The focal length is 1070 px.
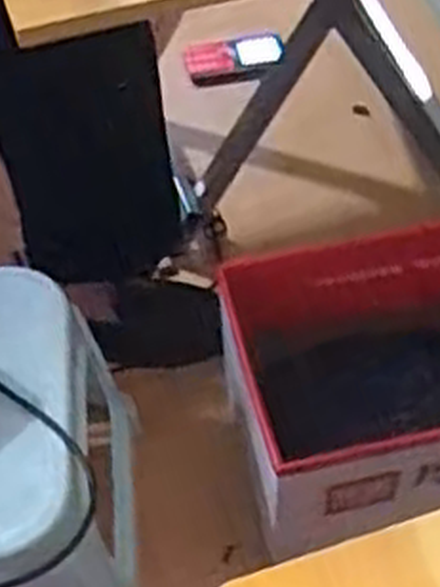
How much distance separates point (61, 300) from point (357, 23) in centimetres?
51.0

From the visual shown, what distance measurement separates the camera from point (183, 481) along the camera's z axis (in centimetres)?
103.1

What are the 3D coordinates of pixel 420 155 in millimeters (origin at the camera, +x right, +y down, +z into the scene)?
(251, -172, 1335)

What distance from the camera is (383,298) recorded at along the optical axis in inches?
40.09

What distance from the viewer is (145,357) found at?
1.12 metres

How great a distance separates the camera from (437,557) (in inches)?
18.66

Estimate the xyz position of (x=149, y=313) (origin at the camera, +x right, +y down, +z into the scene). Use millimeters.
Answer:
(-70, 21, 1099)

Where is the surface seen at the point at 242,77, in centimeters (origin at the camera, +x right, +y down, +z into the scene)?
(3.1, -27.9, 140.8)

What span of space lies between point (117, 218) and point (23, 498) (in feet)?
1.21

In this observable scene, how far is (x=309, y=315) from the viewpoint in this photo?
1.02 m

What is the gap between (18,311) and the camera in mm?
870

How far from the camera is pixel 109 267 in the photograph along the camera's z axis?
1.08 m

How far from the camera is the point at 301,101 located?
130.8cm

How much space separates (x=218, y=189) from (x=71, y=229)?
208 millimetres

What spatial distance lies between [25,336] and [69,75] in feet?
0.81

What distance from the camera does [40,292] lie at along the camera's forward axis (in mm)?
885
